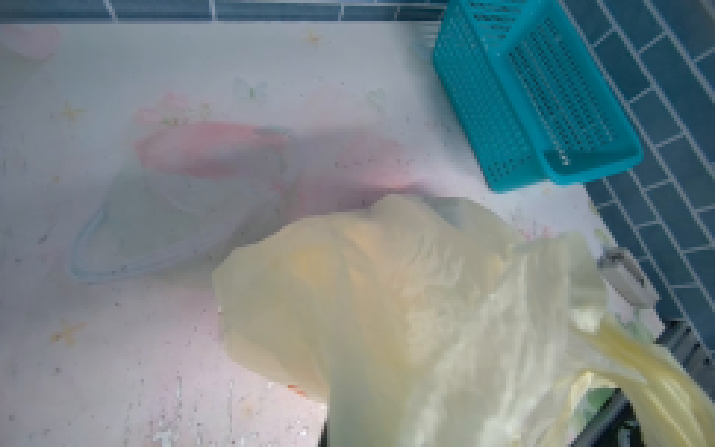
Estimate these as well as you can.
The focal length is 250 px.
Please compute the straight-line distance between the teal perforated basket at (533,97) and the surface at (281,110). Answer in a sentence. Between the teal perforated basket at (533,97) and the surface at (281,110), the distance is 0.541m.
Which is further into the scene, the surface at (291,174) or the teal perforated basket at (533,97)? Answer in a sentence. Of the two, the surface at (291,174) and the teal perforated basket at (533,97), the farther is the teal perforated basket at (533,97).
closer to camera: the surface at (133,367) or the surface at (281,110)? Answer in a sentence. Of the surface at (133,367) and the surface at (281,110), the camera is closer to the surface at (133,367).
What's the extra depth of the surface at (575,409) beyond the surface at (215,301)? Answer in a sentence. The depth gap between the surface at (215,301) and the farther surface at (575,409) is 0.108m.
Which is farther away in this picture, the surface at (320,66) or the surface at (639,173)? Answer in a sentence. Of the two, the surface at (320,66) and the surface at (639,173), the farther is the surface at (639,173).
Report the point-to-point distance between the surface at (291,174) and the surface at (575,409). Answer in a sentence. The vector from the surface at (291,174) to the surface at (575,409) has a length of 0.528m.
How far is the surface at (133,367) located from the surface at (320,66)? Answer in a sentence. From the surface at (133,367) to the surface at (320,66) it is 0.434m.
